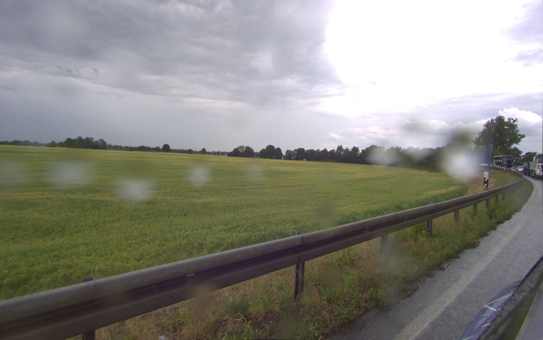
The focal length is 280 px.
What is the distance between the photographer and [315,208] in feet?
47.9

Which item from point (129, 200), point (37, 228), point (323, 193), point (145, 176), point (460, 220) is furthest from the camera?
point (145, 176)

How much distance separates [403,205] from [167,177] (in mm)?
23754

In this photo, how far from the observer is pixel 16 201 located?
1280 centimetres

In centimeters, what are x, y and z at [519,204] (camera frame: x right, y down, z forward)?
(937, 134, 1048)

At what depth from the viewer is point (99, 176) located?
1108 inches

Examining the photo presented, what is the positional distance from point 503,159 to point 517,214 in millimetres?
88439

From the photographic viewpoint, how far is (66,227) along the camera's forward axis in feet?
30.4

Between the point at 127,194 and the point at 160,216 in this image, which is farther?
the point at 127,194

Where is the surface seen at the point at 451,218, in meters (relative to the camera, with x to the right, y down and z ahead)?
(4.94, 1.32, 7.55)

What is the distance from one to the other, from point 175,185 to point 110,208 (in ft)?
35.1

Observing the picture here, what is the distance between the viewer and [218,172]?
43813 mm

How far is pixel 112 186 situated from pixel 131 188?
6.94 feet

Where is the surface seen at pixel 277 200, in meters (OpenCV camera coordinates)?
(0.60, 2.00, 17.40)

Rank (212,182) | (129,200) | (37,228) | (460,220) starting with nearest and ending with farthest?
(460,220) < (37,228) < (129,200) < (212,182)

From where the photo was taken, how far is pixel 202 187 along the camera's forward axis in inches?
900

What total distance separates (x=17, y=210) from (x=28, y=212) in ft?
2.53

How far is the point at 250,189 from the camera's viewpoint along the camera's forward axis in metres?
23.0

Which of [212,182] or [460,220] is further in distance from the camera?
[212,182]

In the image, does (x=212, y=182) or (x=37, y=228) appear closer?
(x=37, y=228)

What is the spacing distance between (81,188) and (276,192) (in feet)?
43.4

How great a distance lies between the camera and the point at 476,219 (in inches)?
290

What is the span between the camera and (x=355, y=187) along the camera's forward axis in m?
29.3
